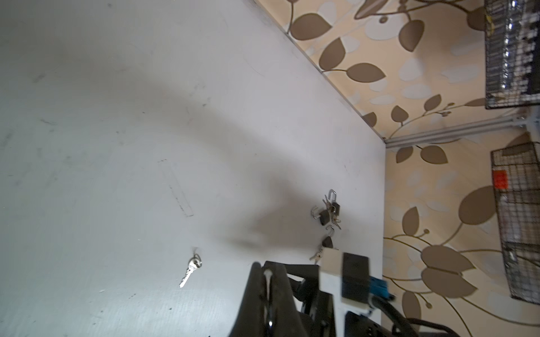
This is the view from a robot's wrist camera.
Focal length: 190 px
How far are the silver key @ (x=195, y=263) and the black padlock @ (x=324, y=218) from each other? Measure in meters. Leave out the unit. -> 0.330
